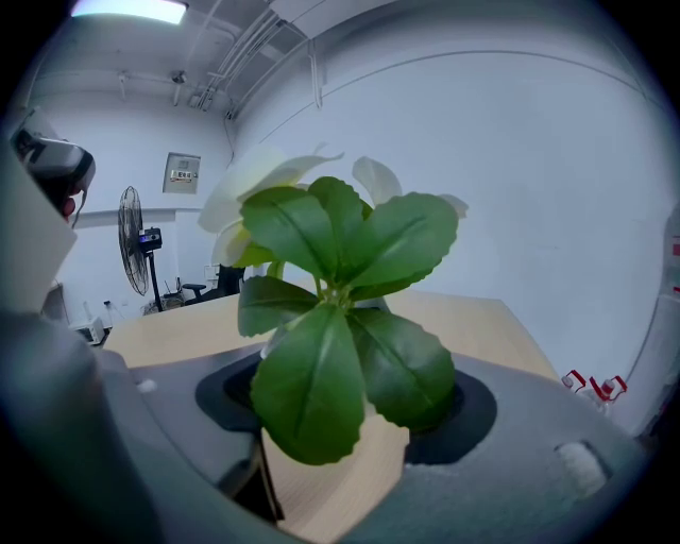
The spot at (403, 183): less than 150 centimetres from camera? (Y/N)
Y
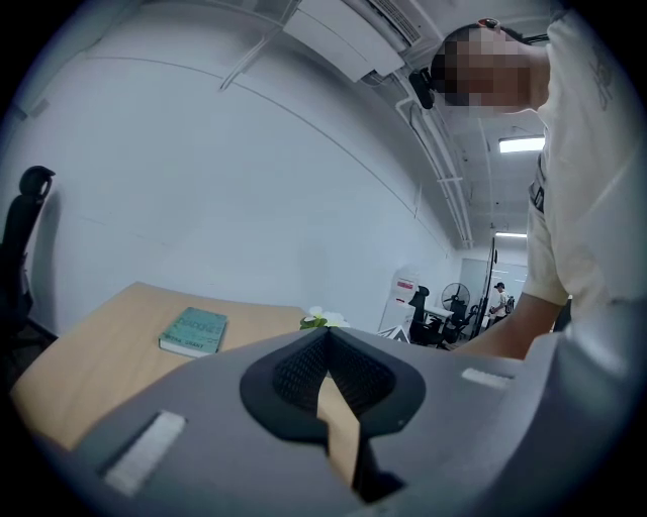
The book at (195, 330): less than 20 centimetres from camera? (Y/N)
N
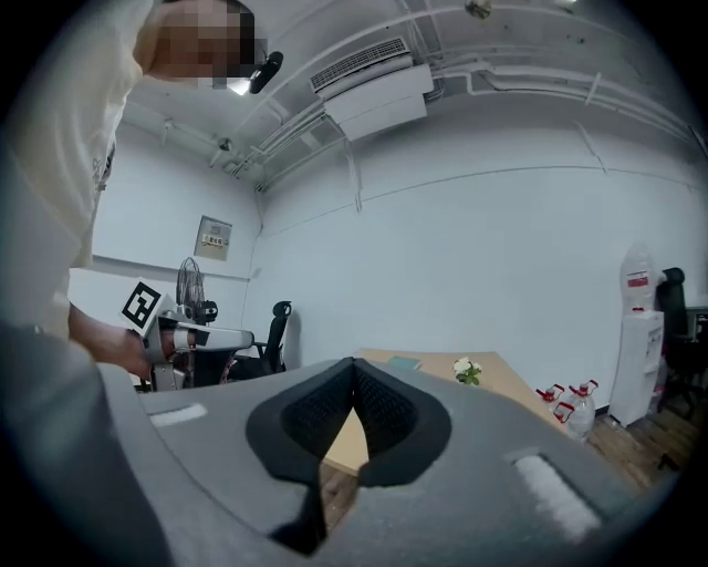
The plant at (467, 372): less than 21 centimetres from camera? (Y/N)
N
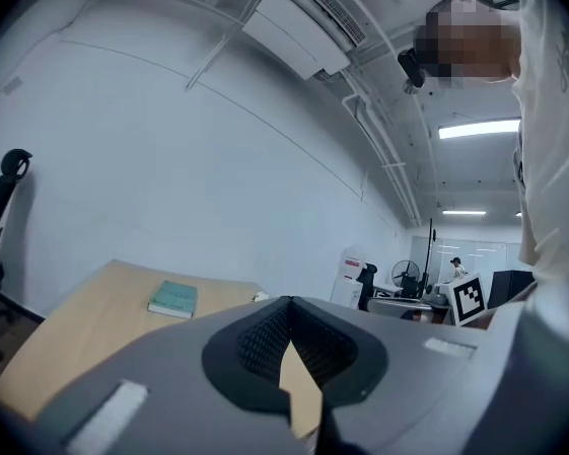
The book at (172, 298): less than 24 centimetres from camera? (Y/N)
N
